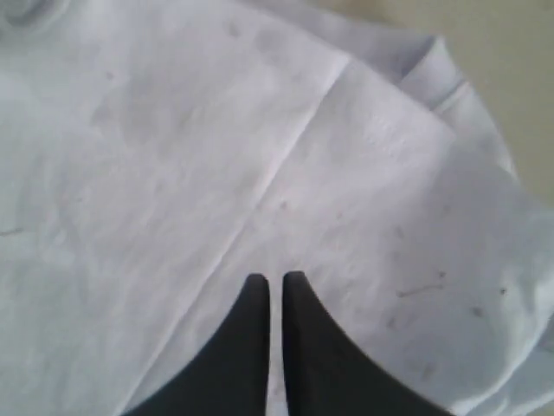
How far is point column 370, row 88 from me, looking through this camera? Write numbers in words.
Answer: seven inches
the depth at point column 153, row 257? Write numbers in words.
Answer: seven inches
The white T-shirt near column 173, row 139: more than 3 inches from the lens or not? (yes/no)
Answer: yes
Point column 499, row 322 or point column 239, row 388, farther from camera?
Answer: point column 499, row 322
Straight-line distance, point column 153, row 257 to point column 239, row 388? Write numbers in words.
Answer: five inches
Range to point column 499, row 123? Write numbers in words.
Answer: seven inches
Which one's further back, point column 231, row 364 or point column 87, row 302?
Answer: point column 87, row 302
